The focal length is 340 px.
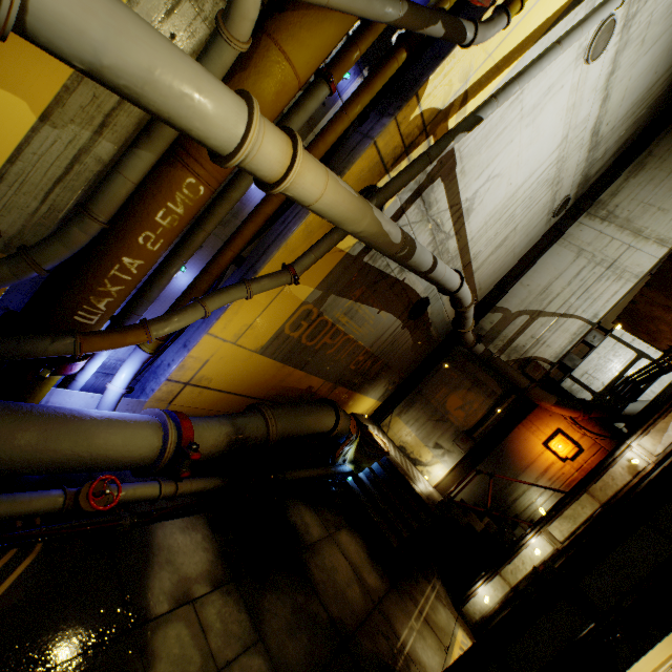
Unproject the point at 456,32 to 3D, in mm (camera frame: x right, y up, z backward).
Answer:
(1571, 3972, -4391)

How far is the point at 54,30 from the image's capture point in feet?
6.14

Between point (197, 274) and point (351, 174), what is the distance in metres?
2.84

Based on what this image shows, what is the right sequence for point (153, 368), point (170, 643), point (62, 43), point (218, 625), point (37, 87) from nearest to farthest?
point (62, 43) < point (37, 87) < point (170, 643) < point (218, 625) < point (153, 368)

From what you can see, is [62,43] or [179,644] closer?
[62,43]

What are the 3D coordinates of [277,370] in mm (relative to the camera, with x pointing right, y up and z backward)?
(-1300, -761, -7496)

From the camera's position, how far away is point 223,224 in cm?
501

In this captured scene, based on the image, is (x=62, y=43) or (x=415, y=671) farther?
(x=415, y=671)

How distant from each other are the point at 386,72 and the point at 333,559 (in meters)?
8.33

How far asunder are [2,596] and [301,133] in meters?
6.04

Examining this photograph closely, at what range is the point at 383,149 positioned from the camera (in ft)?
17.7

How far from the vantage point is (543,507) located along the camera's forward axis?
10.6 metres

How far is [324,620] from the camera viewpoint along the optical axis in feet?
17.3

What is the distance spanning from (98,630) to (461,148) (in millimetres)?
8709

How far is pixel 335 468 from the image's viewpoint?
9.38 m

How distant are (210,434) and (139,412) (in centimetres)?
130

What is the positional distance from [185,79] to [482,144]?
649cm

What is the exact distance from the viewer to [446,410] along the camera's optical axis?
1263 centimetres

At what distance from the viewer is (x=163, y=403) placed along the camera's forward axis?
5.93 metres

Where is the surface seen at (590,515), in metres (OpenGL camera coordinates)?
(6.14, -4.32, -8.10)

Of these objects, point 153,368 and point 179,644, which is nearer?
point 179,644

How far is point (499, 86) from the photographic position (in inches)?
242

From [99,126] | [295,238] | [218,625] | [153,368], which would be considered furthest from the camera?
[153,368]
